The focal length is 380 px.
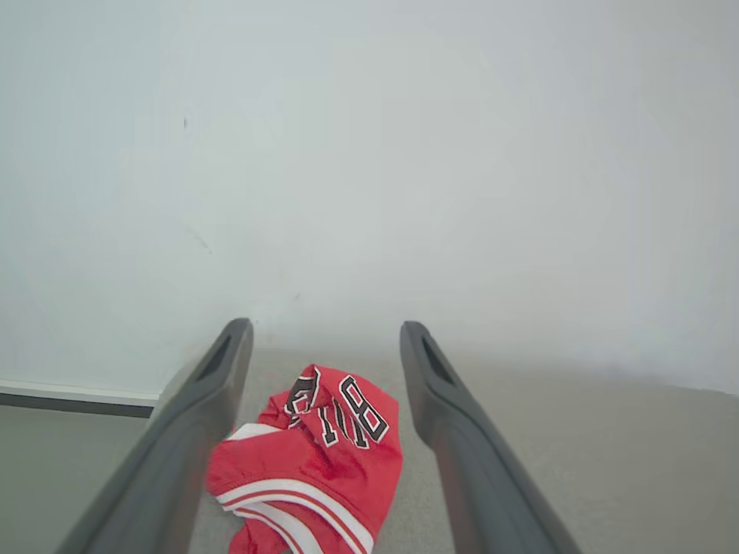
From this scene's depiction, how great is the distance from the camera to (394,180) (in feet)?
1.783

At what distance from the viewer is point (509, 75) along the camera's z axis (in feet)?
1.622

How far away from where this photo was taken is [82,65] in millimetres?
405

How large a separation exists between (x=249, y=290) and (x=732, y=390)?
1.170 m

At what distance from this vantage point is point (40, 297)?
541 millimetres

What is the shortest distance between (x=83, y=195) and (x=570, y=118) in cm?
66.3

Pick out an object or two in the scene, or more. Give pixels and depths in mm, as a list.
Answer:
- seat (609, 461): 484 mm
- clothing (317, 453): 300 mm

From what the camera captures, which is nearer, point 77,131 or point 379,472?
point 379,472

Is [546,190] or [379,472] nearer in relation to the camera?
[379,472]

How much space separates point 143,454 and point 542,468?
0.491 meters

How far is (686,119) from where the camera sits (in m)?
0.557

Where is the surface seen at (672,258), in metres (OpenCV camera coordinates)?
(0.521, -0.030, 0.690)

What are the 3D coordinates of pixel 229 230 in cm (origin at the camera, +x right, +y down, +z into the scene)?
(-21.0, -7.0, 54.1)

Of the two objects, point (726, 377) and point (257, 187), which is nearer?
point (257, 187)

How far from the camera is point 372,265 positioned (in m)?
0.615

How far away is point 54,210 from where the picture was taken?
0.478 meters

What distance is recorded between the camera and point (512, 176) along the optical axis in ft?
1.857

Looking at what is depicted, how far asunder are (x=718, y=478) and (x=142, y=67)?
912mm
